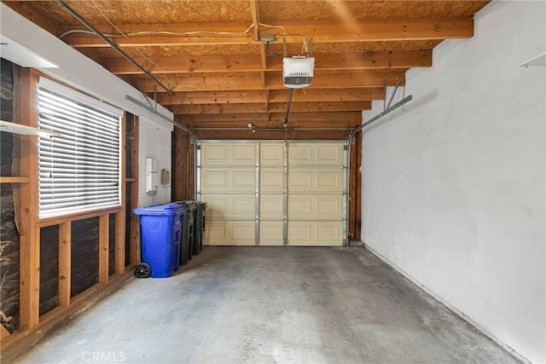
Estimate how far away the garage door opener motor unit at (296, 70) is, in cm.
235.0
